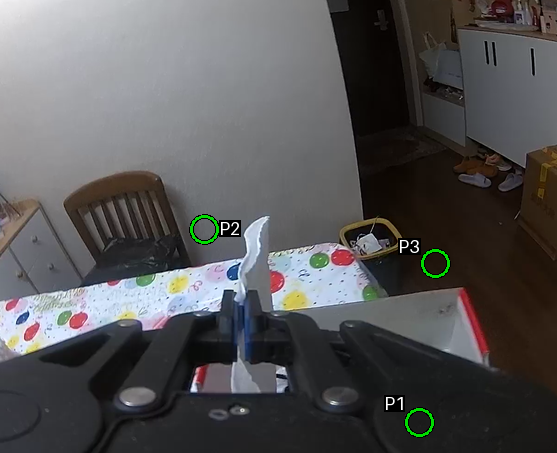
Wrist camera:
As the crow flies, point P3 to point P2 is 107 cm.
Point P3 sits 152 cm from the camera.
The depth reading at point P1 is 5 cm.
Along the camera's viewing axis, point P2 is 135 cm out.
